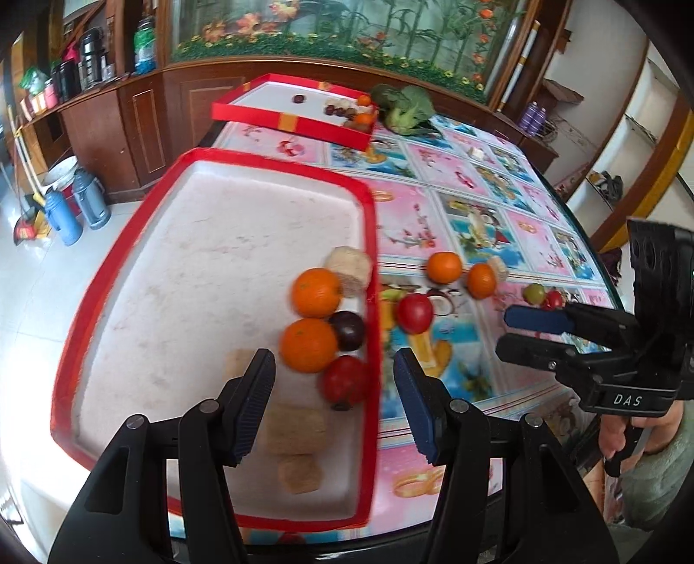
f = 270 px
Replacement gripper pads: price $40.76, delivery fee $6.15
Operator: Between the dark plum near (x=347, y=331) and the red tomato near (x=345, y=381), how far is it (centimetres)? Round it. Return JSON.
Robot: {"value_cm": 4}
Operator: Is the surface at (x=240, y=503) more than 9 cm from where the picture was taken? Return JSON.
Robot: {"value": true}
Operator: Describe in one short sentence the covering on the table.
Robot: The table has a colorful, patterned cloth printed with pink and blue squares.
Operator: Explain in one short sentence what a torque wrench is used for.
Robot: A torque wrench is used to tighten a bolt or nut to a specific torque.
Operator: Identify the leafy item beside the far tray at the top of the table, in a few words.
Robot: A green leafy vegetable
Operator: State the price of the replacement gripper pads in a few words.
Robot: $40.76
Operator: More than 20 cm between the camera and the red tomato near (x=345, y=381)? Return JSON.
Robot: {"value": false}
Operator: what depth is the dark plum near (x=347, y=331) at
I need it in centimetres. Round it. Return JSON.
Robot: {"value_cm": 18}
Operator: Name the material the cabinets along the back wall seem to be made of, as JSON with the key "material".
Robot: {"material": "wood"}
